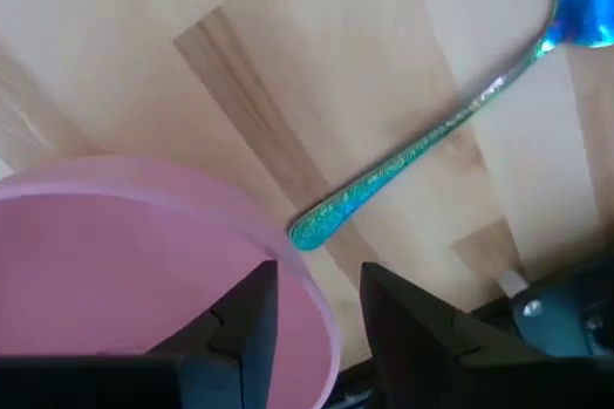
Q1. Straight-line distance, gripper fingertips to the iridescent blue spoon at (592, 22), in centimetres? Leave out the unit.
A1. 14

